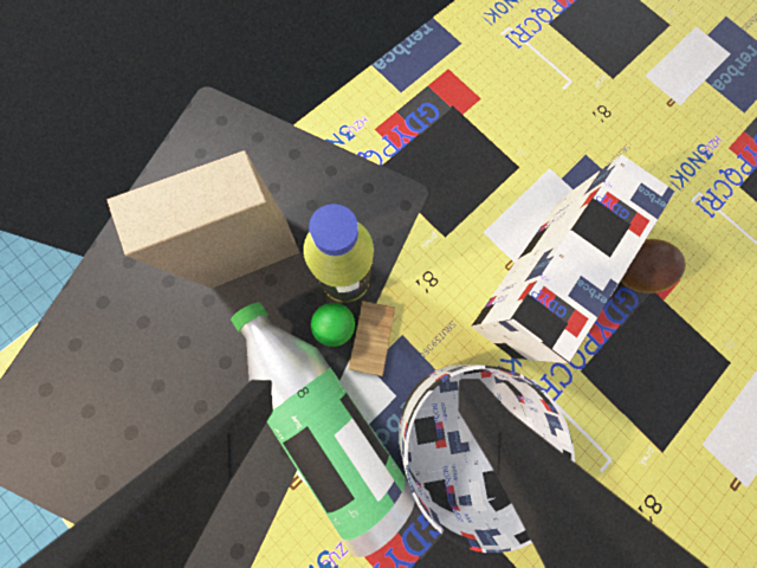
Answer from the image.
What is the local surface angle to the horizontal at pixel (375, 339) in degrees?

0

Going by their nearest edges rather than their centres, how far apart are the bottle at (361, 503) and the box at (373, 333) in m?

0.018

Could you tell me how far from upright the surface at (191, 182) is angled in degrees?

90

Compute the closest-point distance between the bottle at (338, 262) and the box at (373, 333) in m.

0.005

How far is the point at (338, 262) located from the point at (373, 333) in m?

0.133

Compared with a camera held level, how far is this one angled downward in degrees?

79

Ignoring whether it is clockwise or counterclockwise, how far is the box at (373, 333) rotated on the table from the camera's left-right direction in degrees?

79

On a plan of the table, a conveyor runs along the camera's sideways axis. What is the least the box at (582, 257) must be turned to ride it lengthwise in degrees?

52

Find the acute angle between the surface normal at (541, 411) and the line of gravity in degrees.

88

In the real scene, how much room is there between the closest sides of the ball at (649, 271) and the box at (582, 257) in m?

0.025

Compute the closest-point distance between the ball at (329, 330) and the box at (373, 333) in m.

0.006

